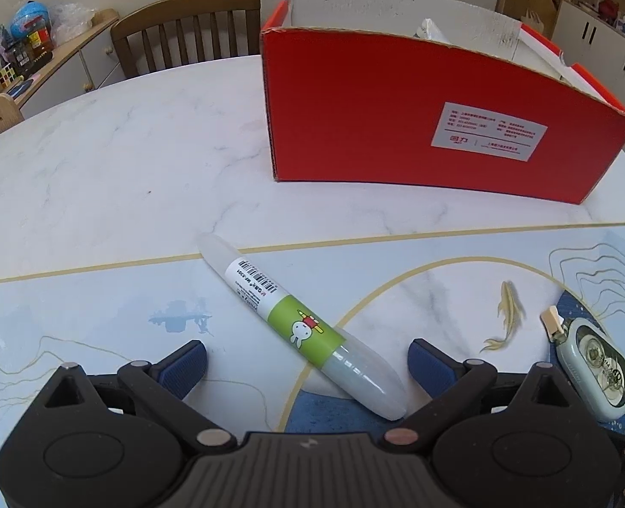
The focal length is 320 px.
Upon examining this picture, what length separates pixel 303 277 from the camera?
181 millimetres

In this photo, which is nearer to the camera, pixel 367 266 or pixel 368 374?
pixel 368 374

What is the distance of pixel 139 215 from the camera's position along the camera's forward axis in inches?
8.16

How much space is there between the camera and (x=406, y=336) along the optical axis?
162mm

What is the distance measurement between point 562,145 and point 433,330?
169 mm

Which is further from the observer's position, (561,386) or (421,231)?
(421,231)

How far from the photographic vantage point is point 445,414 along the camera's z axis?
0.07 meters

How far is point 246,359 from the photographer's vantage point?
154 millimetres

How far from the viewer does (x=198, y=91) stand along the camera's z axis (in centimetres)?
30.6

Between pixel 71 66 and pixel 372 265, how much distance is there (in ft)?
2.63

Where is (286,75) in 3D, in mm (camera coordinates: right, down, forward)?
(-14, -95, 150)

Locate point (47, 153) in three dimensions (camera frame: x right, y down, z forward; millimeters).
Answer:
(-313, -124, 267)

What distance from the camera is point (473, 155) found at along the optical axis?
19.2 centimetres

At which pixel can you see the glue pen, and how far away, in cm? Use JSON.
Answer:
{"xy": [298, 332], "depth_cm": 14.5}

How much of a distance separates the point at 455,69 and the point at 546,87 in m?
0.06

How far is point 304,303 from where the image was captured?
172 mm

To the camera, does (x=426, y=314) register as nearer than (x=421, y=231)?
Yes
